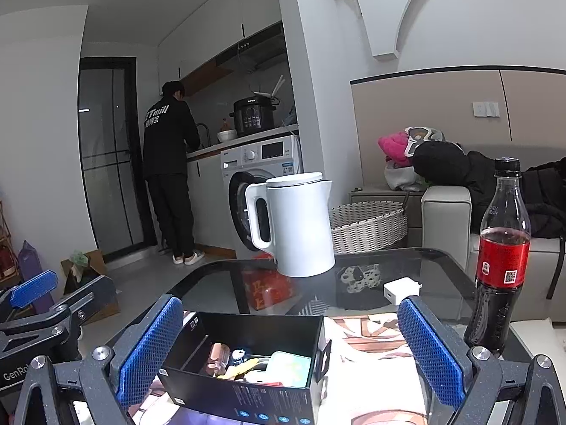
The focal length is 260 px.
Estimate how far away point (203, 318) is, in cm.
33.9
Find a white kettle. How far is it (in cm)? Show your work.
Pixel: (300, 245)
Edge pixels: (287, 175), (296, 277)
Span in the image = √((296 - 287)² + (277 - 175)²) = 102 px
Real span ≈ 22.9 cm
Distance = focal length · real span / span in the image = 260 · 22.9 / 102 = 58.4 cm
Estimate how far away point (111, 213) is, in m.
2.126
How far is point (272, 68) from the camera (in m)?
1.903
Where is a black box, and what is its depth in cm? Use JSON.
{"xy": [289, 407], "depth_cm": 20.0}
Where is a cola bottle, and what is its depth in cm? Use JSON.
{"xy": [505, 228], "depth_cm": 19.4}
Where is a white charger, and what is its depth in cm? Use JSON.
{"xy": [398, 290], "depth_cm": 42.3}
